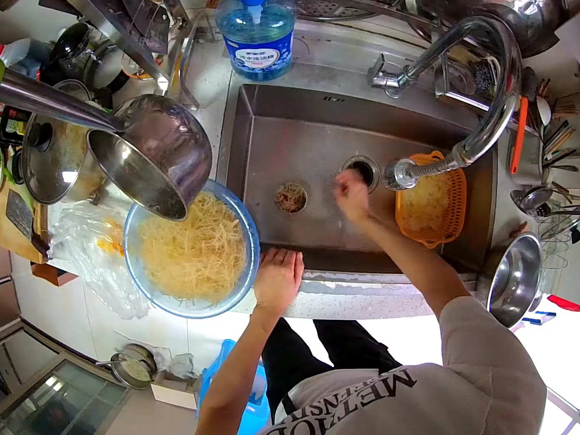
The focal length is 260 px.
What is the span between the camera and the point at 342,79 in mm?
454

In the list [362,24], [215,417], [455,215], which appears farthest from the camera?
[455,215]

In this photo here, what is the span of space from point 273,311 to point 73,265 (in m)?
0.474

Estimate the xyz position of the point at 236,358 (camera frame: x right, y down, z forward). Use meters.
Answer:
(-0.086, 0.233, 0.369)

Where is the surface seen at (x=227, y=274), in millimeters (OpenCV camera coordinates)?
(-102, 94, 406)

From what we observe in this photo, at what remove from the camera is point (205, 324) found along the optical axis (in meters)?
1.324

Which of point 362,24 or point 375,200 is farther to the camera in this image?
point 375,200

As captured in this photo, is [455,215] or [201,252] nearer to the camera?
[201,252]

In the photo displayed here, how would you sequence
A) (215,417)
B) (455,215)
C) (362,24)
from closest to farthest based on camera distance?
(215,417), (362,24), (455,215)

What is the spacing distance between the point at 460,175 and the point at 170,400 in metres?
1.710

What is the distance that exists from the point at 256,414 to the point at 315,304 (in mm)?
788

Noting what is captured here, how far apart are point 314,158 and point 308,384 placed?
1.836 ft

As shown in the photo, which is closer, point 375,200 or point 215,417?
point 215,417

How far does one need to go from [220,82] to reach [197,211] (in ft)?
0.876

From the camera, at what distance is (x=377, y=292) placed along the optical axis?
50.5 centimetres

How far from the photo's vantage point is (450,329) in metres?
0.255

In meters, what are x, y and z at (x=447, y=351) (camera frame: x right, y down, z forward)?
(0.195, 0.168, 0.240)

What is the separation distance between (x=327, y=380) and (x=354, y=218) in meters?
0.363

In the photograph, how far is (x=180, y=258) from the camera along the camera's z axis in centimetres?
35.8

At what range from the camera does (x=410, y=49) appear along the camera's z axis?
0.433 metres

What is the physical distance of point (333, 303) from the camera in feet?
1.637

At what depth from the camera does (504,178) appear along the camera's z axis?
50.2cm

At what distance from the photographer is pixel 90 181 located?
386 mm
